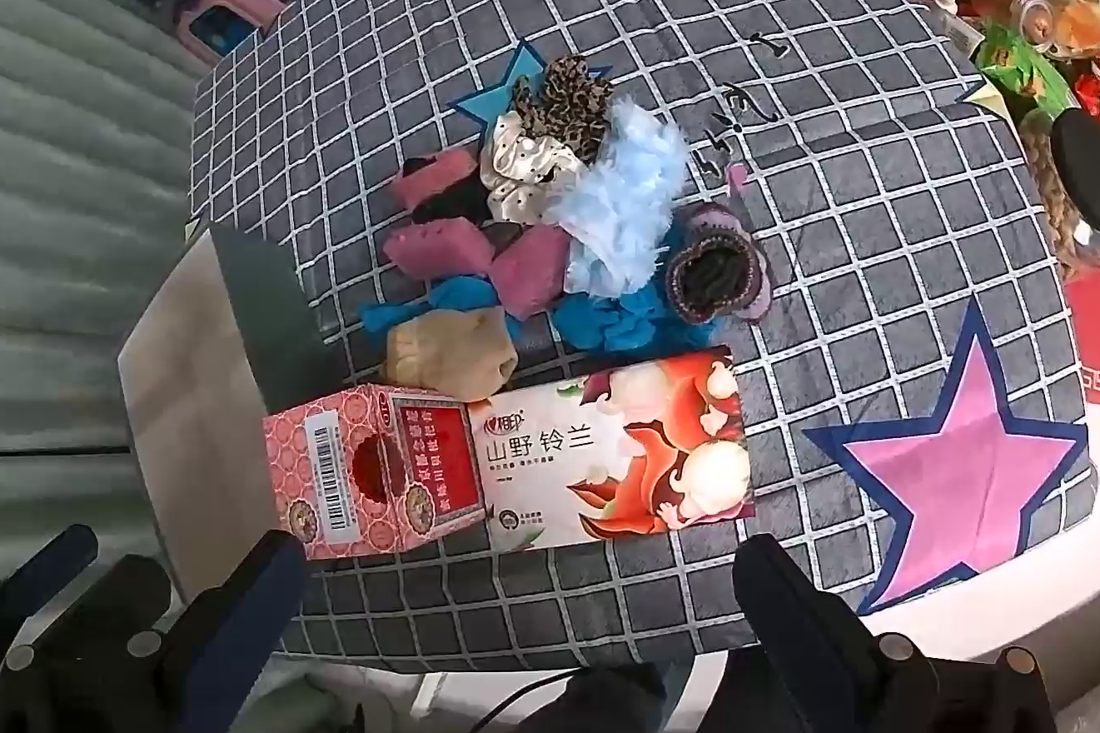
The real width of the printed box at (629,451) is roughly 8.2 cm.
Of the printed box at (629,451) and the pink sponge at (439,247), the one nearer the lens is the printed box.
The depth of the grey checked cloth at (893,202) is 25.1 cm.
